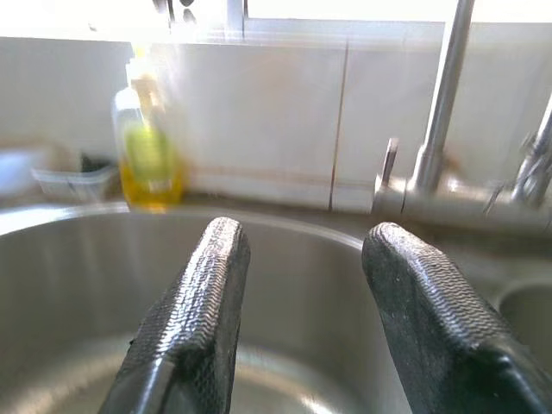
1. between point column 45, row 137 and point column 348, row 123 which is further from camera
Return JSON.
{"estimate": "point column 45, row 137"}
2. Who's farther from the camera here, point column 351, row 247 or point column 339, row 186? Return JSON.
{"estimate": "point column 339, row 186"}
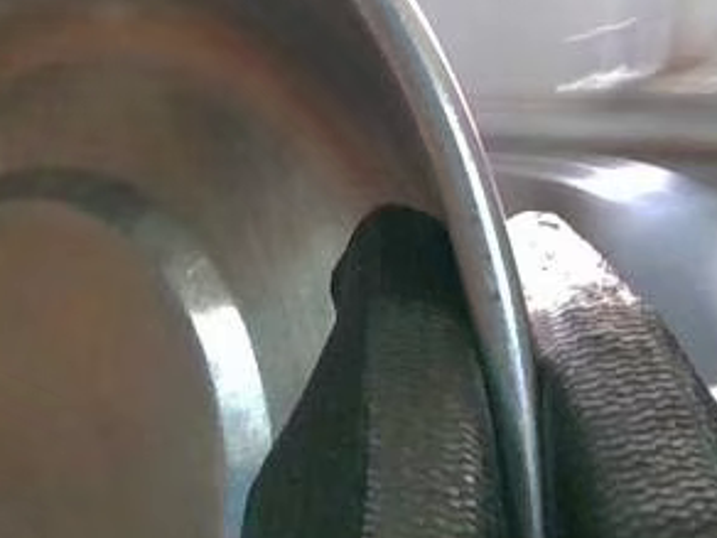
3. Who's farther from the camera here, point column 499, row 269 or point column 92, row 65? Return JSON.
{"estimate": "point column 92, row 65"}
